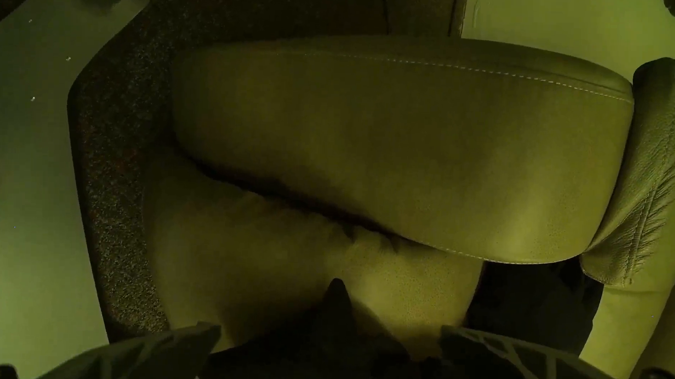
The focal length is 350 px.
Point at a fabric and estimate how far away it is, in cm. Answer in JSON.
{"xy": [335, 122], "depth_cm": 26.0}
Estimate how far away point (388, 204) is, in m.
0.253
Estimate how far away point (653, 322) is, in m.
0.616
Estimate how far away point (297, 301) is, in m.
0.246
